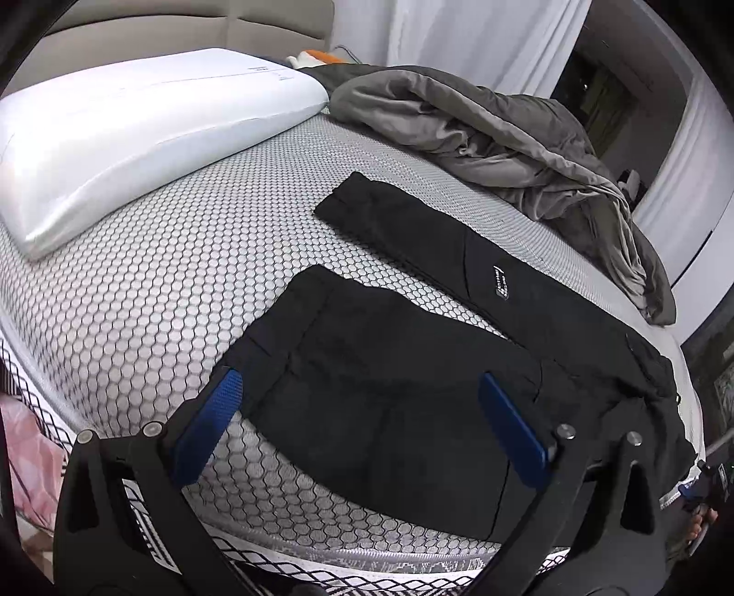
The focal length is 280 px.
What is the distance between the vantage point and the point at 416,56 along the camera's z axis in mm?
1395

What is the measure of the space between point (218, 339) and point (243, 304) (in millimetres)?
39

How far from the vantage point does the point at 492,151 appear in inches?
23.29

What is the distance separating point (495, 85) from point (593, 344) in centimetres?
197.8

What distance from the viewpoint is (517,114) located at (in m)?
0.51

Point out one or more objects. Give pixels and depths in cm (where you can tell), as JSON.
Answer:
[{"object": "rumpled grey blanket", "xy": [504, 137], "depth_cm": 54.0}, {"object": "white pillow", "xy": [137, 129]}, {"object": "black pants", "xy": [412, 366]}, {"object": "honeycomb-patterned mattress", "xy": [160, 294], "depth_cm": 19.0}]

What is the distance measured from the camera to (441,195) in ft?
1.80

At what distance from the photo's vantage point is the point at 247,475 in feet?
0.47

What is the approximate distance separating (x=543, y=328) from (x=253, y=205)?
15.69 inches

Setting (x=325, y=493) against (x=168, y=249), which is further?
(x=168, y=249)

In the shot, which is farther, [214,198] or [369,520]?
[214,198]

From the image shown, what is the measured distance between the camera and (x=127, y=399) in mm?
131

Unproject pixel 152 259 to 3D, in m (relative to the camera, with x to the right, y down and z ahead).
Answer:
(-0.188, -0.031, 0.207)

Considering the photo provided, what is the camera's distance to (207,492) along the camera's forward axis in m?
0.12

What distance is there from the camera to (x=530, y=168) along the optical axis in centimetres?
58.2

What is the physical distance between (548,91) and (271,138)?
1740 mm

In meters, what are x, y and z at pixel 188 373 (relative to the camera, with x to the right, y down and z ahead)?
(-0.117, 0.055, 0.164)

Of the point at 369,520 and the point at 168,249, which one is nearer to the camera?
the point at 369,520
